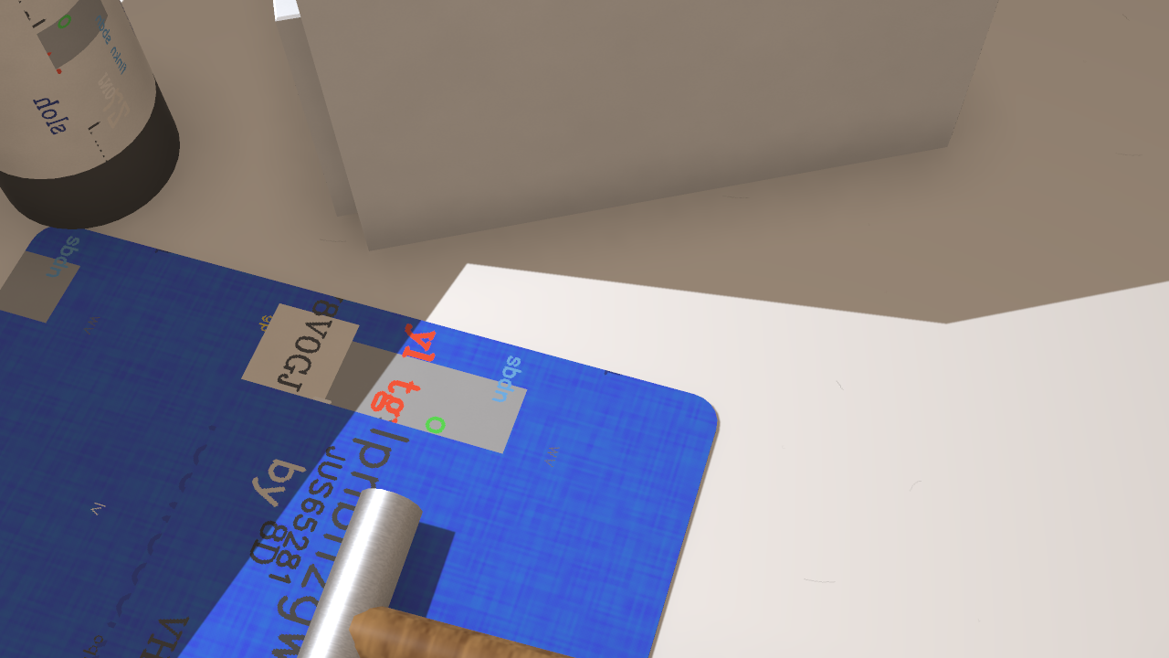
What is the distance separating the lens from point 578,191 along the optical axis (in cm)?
61.6

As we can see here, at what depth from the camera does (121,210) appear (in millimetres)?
629

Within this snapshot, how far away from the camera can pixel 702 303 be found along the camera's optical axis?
60.4 cm

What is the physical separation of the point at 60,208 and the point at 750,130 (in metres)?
0.324

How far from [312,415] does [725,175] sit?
0.224m

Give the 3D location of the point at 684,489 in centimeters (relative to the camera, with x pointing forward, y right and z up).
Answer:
(55.5, 4.2, -6.8)

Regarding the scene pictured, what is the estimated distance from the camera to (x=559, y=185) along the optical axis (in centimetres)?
60.9

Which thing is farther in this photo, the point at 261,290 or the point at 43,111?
the point at 261,290

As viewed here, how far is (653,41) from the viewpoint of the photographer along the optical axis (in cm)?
53.8

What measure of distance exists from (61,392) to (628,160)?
276 millimetres

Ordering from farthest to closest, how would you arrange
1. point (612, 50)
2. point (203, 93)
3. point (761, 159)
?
point (203, 93) → point (761, 159) → point (612, 50)

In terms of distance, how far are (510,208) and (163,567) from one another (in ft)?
0.727

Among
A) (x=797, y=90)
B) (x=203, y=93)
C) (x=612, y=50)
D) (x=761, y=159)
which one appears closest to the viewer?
(x=612, y=50)

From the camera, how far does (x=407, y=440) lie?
0.570m

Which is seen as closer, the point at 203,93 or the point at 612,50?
the point at 612,50

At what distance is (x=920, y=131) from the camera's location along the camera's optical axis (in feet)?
2.069

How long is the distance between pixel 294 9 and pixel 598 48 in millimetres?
122

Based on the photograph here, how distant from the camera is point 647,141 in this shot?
0.594 metres

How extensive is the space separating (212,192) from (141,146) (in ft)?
0.139

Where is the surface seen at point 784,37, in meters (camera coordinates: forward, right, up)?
(0.552, 0.084, 0.123)

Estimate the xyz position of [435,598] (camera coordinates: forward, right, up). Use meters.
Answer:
(0.533, -0.061, -0.109)

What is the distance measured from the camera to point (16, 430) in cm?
57.6

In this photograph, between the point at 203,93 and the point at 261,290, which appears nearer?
the point at 261,290
